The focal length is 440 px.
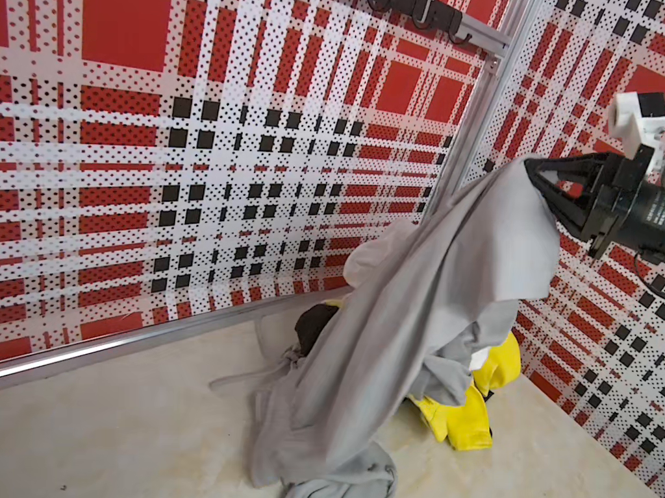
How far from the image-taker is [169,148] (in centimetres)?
55.8

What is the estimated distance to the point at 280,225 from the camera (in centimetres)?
72.3

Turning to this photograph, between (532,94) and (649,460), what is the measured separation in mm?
640

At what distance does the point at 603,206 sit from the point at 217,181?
46.6 cm

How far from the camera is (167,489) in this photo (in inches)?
18.29

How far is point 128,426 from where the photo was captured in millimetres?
513

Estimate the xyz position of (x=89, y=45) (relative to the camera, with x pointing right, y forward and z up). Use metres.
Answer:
(-0.202, 0.462, 0.163)

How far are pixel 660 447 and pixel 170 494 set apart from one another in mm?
730

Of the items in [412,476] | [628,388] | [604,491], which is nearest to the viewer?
[412,476]

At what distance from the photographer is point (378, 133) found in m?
0.72

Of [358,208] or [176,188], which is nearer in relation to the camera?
[176,188]

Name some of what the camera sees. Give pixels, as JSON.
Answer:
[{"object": "yellow cloth", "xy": [458, 413]}]

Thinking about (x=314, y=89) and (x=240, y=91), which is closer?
(x=240, y=91)

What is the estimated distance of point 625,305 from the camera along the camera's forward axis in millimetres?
643

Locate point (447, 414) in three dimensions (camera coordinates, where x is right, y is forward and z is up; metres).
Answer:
(0.160, 0.576, -0.217)

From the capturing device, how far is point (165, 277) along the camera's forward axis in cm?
65.9

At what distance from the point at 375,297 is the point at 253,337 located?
0.28 meters

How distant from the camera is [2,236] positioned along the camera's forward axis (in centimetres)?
51.6
